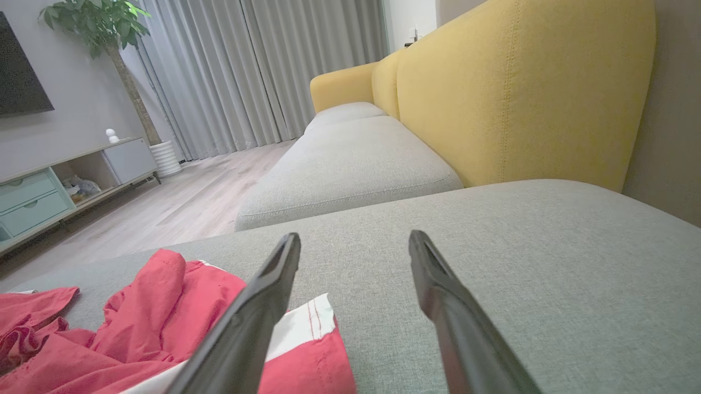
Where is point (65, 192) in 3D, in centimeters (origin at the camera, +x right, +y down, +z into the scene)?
(-204.2, -19.3, 184.6)

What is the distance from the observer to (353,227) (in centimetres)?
37.7

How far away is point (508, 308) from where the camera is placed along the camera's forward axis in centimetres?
22.0

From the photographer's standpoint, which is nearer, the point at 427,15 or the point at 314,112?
the point at 427,15

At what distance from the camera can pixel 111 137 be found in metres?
2.464

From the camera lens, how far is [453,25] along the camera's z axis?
71.7 cm

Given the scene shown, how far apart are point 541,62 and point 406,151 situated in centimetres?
36.2

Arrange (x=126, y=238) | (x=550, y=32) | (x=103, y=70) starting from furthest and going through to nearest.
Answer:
(x=103, y=70) → (x=126, y=238) → (x=550, y=32)

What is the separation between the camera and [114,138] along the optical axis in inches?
97.67

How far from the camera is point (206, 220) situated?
1610mm

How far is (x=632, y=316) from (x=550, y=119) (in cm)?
44.2

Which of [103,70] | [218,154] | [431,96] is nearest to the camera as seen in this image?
[431,96]

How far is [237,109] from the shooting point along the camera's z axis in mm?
3457

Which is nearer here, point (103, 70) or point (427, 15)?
point (427, 15)

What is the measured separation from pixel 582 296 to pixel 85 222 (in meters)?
3.013

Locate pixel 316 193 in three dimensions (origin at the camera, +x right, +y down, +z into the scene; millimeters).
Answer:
(-82, -59, 635)

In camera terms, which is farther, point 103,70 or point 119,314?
point 103,70

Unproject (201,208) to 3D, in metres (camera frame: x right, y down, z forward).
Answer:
(-1.015, -0.071, 1.818)

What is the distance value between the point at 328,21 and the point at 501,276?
3678 millimetres

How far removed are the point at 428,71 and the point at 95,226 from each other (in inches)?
97.65

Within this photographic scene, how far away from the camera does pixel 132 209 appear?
213.4 cm

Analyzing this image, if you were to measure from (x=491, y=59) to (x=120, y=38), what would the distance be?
3.417 m

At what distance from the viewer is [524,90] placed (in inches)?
19.27
